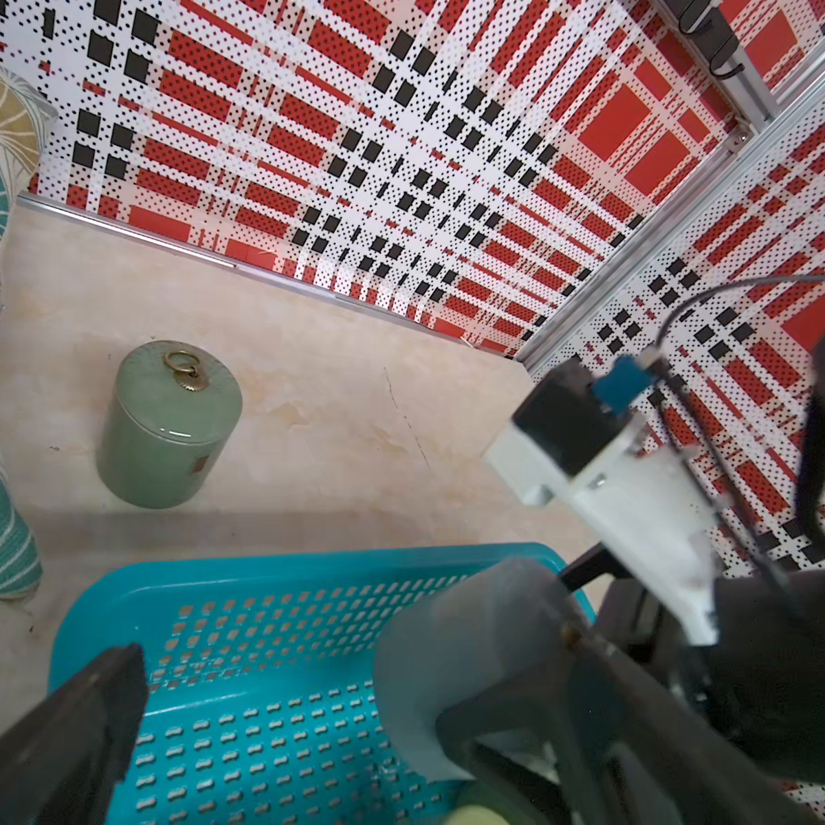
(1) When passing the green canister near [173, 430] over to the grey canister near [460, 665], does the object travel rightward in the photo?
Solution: yes
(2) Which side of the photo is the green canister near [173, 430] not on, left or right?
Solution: right
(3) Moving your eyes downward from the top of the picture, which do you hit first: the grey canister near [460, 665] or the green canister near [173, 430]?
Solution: the green canister
